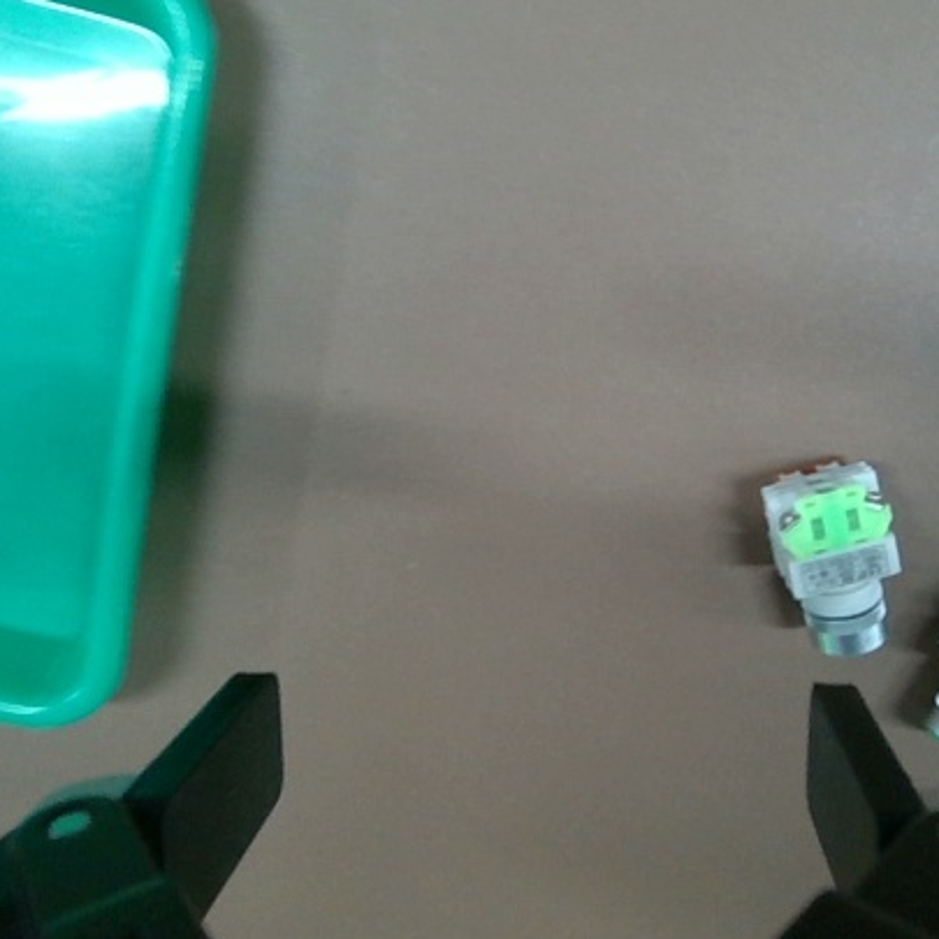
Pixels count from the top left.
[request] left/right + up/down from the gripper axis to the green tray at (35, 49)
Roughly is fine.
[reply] Left 16 centimeters and up 16 centimeters
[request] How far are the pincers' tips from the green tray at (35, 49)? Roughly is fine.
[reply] Around 26 centimeters
